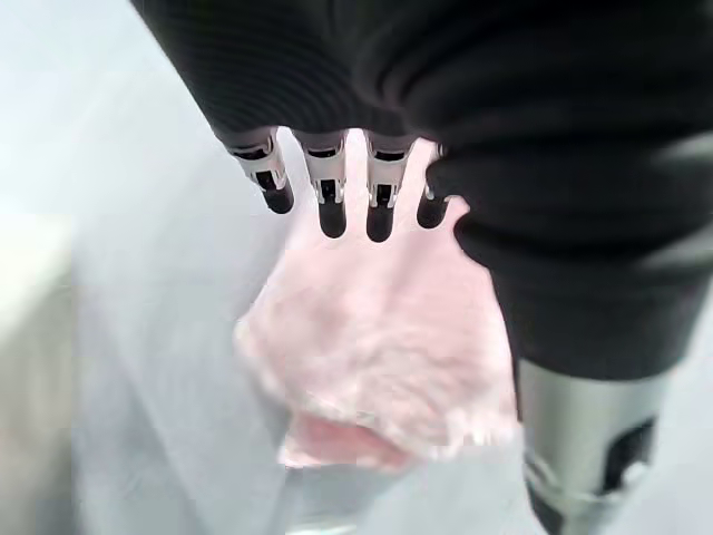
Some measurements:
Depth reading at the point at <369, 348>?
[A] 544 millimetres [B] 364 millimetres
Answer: B
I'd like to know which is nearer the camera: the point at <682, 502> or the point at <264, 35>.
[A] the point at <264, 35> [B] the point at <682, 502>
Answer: A
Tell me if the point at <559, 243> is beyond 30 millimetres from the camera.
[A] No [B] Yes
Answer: B
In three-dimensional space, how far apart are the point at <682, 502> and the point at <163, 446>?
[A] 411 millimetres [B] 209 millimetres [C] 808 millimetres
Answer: C
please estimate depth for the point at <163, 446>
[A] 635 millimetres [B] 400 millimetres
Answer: B
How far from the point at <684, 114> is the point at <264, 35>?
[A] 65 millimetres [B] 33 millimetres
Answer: A
